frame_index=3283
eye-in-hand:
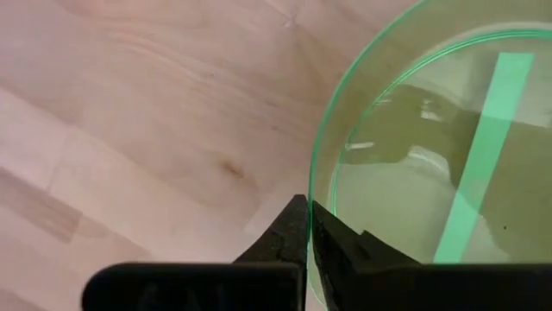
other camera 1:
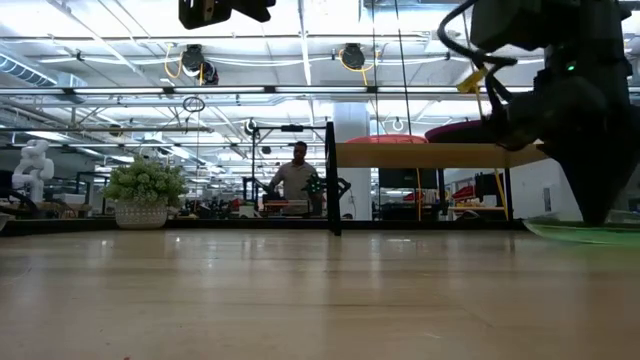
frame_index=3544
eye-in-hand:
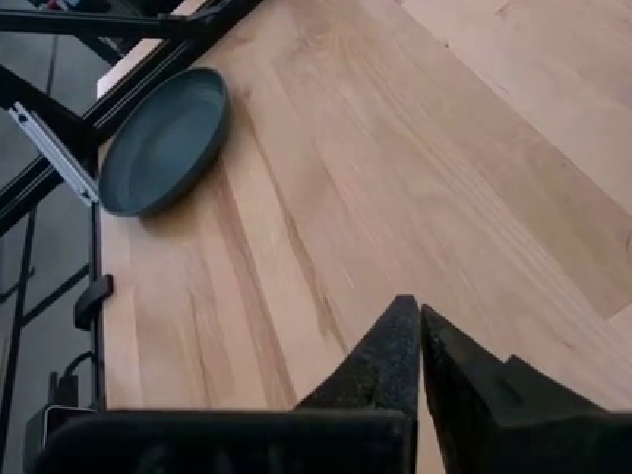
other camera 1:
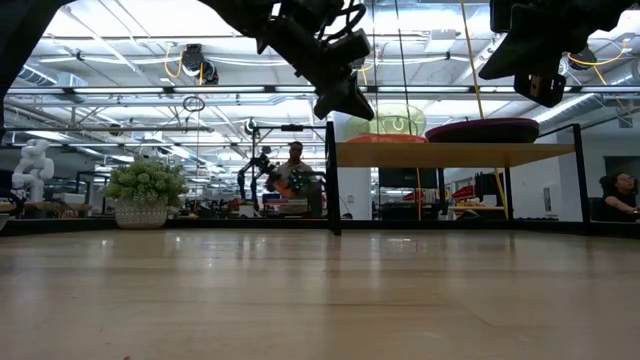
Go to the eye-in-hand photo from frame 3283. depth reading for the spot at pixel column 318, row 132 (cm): 12.1
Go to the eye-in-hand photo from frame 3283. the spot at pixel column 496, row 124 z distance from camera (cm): 11.1
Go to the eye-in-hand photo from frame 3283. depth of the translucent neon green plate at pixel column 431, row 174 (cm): 12.2
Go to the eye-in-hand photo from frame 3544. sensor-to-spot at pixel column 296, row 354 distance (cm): 33.9
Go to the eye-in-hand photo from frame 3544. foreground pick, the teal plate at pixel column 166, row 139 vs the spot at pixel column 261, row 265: spot at pixel column 261, row 265
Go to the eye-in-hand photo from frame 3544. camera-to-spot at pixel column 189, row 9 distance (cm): 72.1
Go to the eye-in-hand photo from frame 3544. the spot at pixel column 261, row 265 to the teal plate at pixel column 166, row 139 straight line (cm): 25.6
